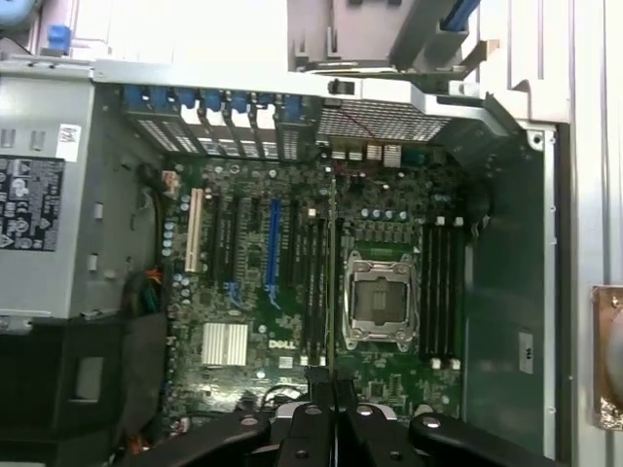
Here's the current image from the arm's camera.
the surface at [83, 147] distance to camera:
10.4 inches.
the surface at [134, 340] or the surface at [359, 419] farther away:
The surface at [134, 340].
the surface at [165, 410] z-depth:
15.2 inches.
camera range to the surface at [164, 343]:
14.5 inches.
